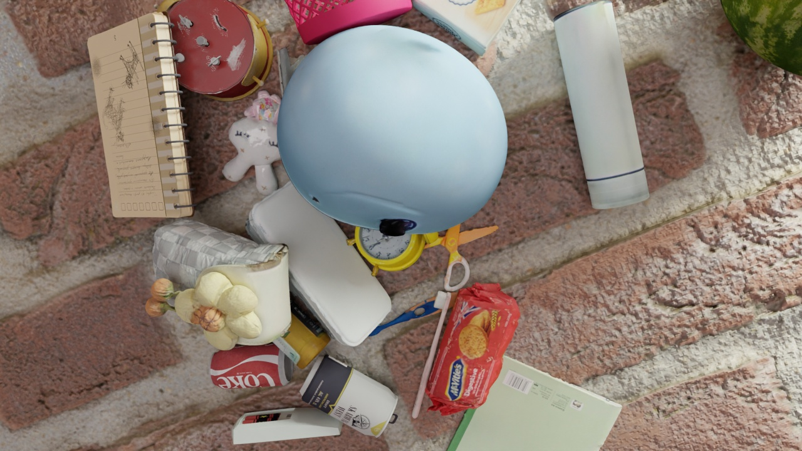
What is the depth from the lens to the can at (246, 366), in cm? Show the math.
Opposite edges: (209, 370), (293, 364)
Physical size across the view: about 10.8 cm
Size in the image = sqrt((293 - 209)^2 + (370 - 364)^2) = 84 px
Focal length: about 570 px
Depth = focal length * physical size / size in the image = 570 * 10.8 / 84 = 73.3 cm
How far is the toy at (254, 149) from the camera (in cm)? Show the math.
Opposite edges: (266, 90), (259, 192)
Physical size across the view: about 12.4 cm
Size in the image = sqrt((266 - 259)^2 + (192 - 90)^2) = 102 px
Depth = focal length * physical size / size in the image = 570 * 12.4 / 102 = 69.3 cm
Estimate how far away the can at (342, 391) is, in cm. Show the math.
Opposite edges: (308, 374), (394, 420)
Physical size across the view: about 12.4 cm
Size in the image = sqrt((394 - 308)^2 + (420 - 374)^2) = 98 px
Depth = focal length * physical size / size in the image = 570 * 12.4 / 98 = 72.1 cm
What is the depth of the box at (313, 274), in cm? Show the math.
Opposite edges: (264, 197), (369, 335)
Physical size across the view: about 22.0 cm
Size in the image = sqrt((369 - 264)^2 + (335 - 197)^2) = 173 px
Depth = focal length * physical size / size in the image = 570 * 22.0 / 173 = 72.5 cm
